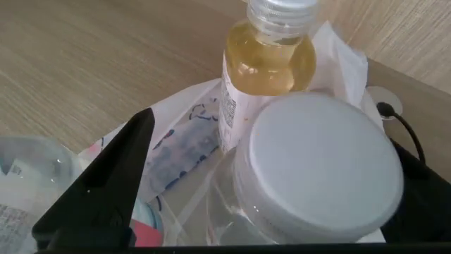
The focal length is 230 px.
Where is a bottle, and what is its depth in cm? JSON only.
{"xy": [270, 59], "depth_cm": 14.1}
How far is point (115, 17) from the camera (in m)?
0.361
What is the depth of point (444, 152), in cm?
28.6
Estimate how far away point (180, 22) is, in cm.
36.3
